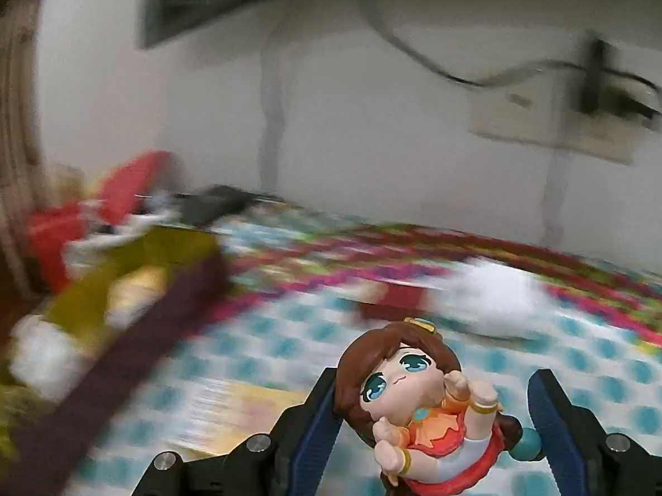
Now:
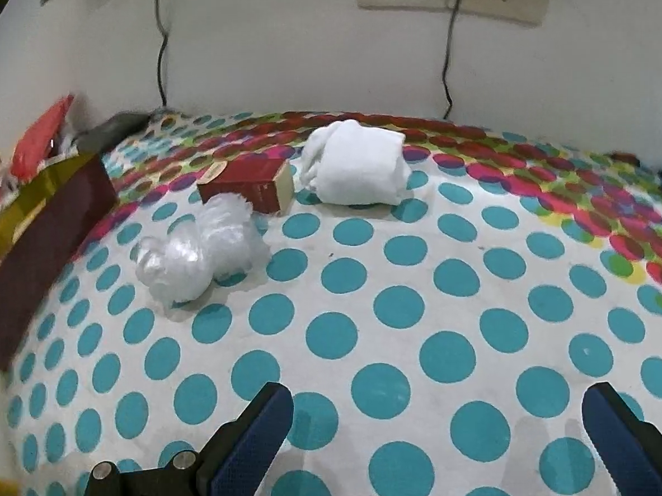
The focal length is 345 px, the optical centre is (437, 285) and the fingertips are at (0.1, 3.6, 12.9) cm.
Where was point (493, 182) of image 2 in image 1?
[598, 315]
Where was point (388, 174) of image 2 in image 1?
[525, 317]
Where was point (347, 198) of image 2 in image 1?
[490, 331]
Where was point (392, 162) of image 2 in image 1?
[528, 306]
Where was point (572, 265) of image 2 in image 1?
[660, 387]
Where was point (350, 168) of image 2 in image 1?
[495, 309]
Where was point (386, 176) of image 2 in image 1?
[524, 318]
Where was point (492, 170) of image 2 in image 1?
[596, 303]
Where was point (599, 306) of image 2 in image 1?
out of view
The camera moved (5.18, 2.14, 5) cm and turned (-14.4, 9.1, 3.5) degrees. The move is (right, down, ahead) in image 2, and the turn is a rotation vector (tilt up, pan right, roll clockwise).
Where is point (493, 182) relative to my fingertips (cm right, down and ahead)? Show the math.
In image 1: (598, 315)
Lens distortion: too large to triangulate
Depth by eye ≈ 24.6 cm
Right of the camera ≈ 4.2 cm
Down from the camera ≈ -7.7 cm
From the fingertips = (right, down, depth) - fingertips = (4.2, -7.7, 24.6) - (0.1, 3.6, 12.9) = (4.1, -11.3, 11.7) cm
Would closing now pinch that exact spot? no
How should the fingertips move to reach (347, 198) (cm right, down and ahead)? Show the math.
In image 1: (490, 331)
Lens distortion: small
With the camera's turn undone = (490, 331) rotated by (14.4, -9.1, -3.5) degrees = (435, 242)
Parallax in x = 435 - 347 = 88 px
Pixels from centre = 435 - 437 = -2 px
Depth = (focal length * move right - pixels from centre * move ahead) / parallax = (345 * 5.18 - (-2) * 5) / 88 = (1787.1 - (-10)) / 88 = 1797.1 / 88 = 20.4 cm
Right of the camera ≈ -5.6 cm
Down from the camera ≈ -5.5 cm
From the fingertips = (right, down, depth) - fingertips = (-5.6, -5.5, 20.4) - (0.1, 3.6, 12.9) = (-5.7, -9.1, 7.5) cm
Would closing now pinch that exact spot? no
